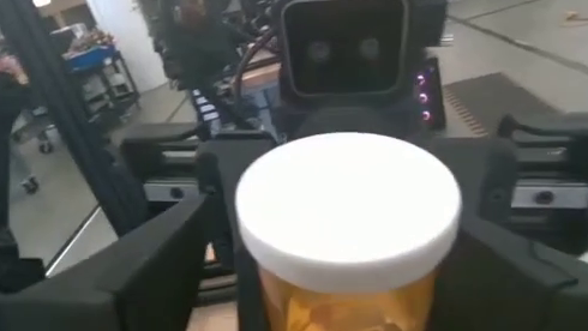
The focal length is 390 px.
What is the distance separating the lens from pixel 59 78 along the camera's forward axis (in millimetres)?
400

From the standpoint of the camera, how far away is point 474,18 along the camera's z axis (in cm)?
427.1

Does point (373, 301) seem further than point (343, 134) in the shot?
No

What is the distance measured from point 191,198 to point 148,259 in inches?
1.30

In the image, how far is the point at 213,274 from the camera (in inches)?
22.12

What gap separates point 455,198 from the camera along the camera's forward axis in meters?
0.067

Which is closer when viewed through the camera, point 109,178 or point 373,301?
point 373,301

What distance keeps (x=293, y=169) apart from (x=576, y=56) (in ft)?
12.288

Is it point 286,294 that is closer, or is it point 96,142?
point 286,294

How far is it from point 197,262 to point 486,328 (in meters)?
0.065

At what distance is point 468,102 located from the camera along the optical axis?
2.856 metres

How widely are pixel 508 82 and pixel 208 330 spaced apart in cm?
312.1

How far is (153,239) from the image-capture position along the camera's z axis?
0.075 meters

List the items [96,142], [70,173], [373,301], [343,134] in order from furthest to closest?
[70,173] > [96,142] > [343,134] > [373,301]

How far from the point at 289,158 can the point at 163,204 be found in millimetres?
102

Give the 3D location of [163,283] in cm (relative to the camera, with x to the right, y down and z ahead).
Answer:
(-2.5, 2.2, 7.4)

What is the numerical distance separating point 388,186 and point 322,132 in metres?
0.081

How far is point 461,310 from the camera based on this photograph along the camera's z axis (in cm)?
9.3

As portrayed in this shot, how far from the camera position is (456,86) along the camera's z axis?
10.273ft

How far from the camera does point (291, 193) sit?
0.071 meters

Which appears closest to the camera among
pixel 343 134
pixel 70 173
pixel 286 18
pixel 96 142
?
pixel 343 134

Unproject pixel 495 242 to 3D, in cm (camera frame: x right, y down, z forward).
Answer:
(4.1, 1.6, 8.1)

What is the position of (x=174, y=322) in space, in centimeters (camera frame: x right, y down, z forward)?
(-2.5, 3.2, 8.0)
